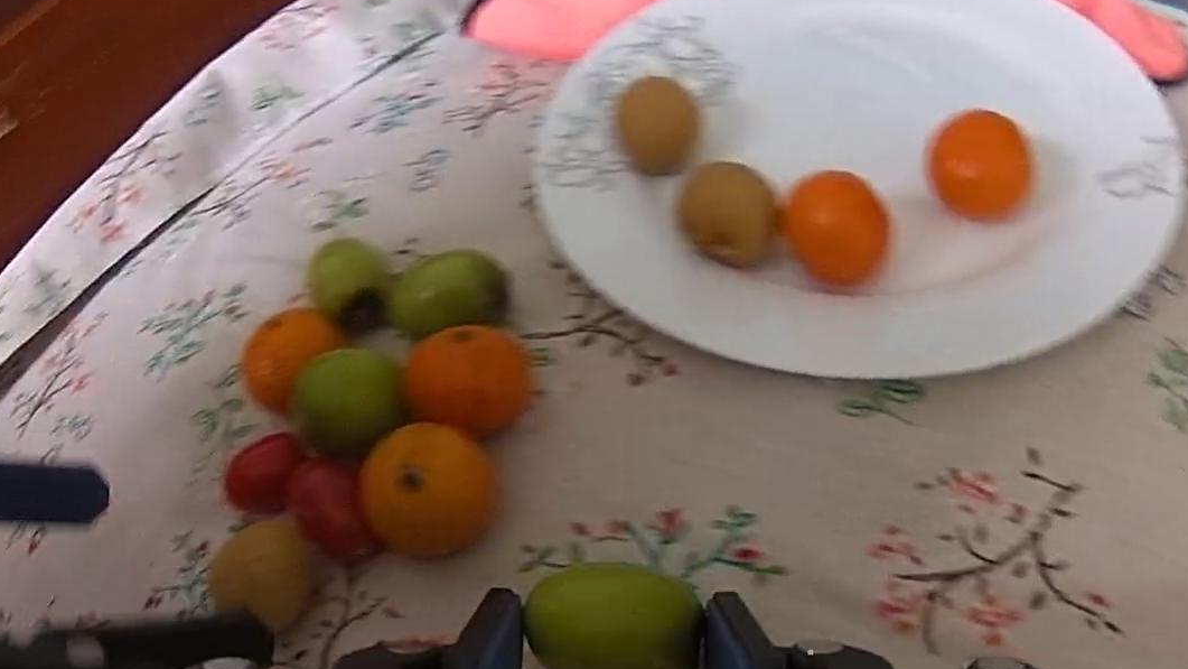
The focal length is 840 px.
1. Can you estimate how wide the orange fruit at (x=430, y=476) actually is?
Maybe 3.2 cm.
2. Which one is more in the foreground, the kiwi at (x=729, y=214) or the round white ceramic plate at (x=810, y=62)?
The kiwi is closest.
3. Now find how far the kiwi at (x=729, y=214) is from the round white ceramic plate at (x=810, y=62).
approx 10.3 cm
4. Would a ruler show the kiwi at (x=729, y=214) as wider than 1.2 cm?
yes
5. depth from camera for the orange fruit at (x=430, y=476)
18.4 cm, roughly.
